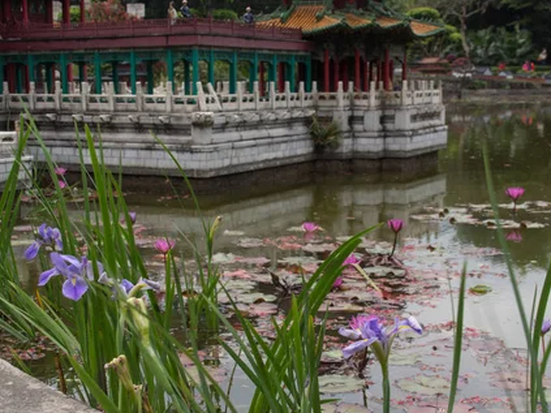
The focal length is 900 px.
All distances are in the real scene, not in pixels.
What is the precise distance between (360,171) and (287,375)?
16.8m

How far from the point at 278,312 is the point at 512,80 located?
4624 centimetres

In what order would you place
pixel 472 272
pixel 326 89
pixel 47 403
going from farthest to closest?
1. pixel 326 89
2. pixel 472 272
3. pixel 47 403

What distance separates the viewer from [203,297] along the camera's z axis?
3.04 meters

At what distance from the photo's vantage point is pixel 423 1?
2235 inches

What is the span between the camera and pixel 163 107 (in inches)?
682

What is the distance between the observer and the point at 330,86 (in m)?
24.4

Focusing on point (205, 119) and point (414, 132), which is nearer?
point (205, 119)

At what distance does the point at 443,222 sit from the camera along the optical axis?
13363mm

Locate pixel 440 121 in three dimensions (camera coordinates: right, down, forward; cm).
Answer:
(423, -217, 2315)

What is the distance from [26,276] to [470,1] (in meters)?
50.3

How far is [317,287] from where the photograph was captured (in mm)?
3249

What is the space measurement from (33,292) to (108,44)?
11672 millimetres

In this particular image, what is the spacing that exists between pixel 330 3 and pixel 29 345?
1869 cm

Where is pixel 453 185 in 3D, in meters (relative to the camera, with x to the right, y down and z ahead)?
(3.50, -0.41, 17.76)

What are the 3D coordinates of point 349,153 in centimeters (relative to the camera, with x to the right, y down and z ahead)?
(170, -123, 2073)

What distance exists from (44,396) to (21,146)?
1192 mm

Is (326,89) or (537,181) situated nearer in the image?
(537,181)

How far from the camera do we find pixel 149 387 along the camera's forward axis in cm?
335

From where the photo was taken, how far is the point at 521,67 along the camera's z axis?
57.1m

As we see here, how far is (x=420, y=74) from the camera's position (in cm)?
5124

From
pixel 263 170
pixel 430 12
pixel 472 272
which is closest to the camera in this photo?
pixel 472 272

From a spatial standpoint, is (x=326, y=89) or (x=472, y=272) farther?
(x=326, y=89)
